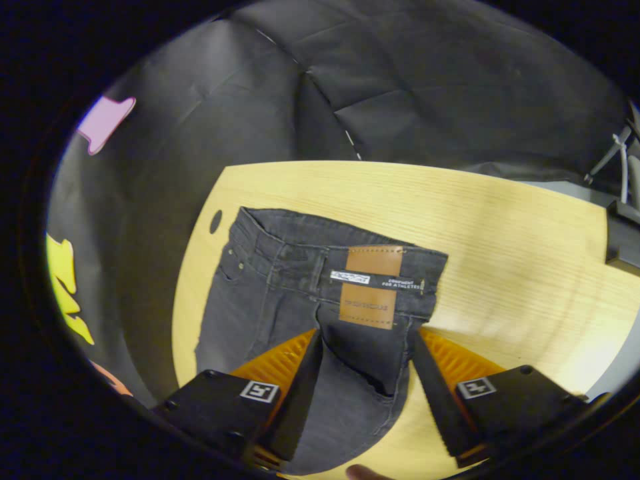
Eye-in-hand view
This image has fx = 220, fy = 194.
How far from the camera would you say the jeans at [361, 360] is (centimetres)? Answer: 14.7 centimetres
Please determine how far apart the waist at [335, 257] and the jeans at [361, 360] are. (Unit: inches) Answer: 4.1 inches
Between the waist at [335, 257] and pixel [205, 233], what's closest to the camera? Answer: the waist at [335, 257]
